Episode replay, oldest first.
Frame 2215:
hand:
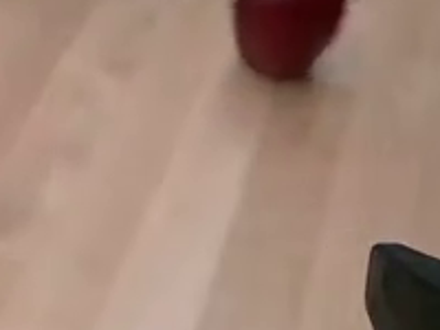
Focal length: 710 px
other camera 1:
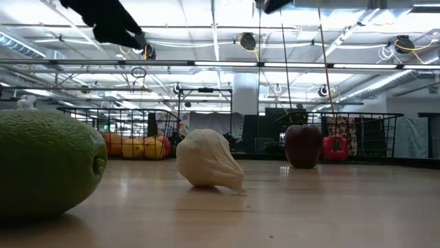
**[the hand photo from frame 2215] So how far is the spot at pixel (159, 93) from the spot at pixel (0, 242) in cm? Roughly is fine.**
15

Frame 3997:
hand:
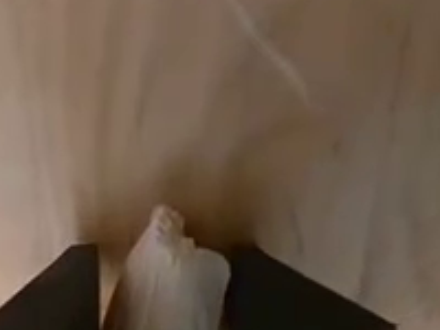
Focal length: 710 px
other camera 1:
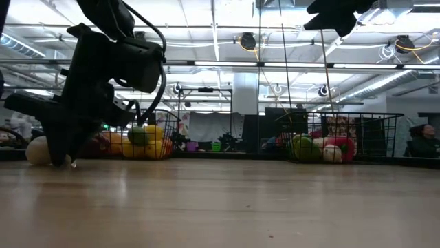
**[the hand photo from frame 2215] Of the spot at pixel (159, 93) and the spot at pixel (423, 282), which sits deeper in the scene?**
spot at pixel (159, 93)

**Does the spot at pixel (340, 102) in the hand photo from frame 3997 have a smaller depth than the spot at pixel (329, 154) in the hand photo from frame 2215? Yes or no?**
yes

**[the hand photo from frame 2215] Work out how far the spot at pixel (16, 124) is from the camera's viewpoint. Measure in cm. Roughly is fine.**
43

